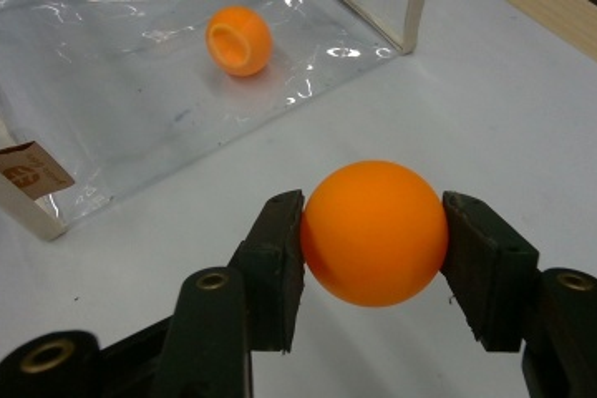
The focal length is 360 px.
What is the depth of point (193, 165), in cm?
20.5
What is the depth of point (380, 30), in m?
0.26
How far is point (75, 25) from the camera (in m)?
0.26
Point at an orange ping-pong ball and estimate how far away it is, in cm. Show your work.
Position in the image: (239, 38)
Opposite edges: (206, 41), (271, 41)
Apparent span = 271 − 206 = 65 px
Actual span ≈ 3.8 cm
Depth = focal length × actual span ÷ apparent span = 360 × 3.8 ÷ 65 = 21.0 cm
